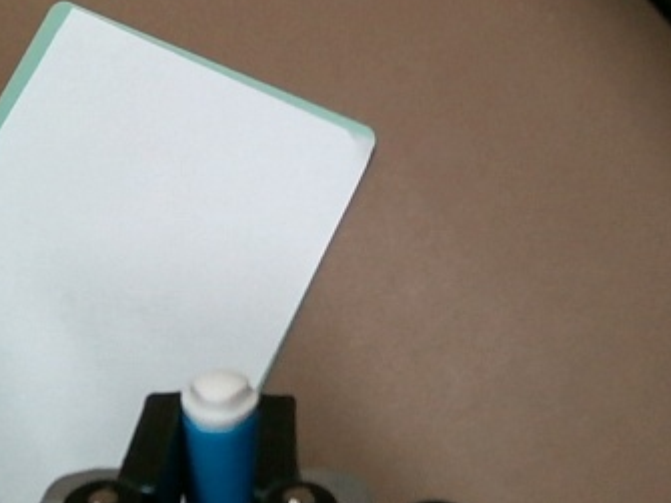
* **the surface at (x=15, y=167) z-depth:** 17.5 in.
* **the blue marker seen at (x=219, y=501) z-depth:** 6.0 in.
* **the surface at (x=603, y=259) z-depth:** 16.7 in.
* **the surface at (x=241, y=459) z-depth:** 5.9 in.
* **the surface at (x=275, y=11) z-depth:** 17.9 in.
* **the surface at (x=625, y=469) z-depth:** 16.1 in.
